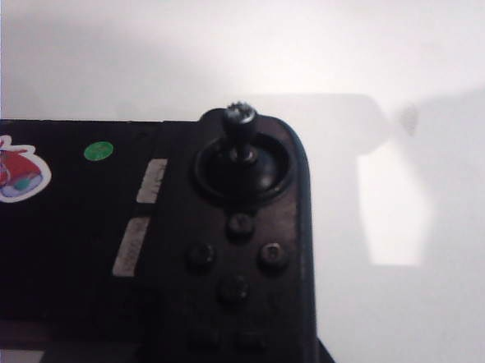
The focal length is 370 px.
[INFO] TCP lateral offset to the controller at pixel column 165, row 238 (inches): 0.7 left
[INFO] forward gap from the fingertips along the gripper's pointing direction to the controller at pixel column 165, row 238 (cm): 1.1
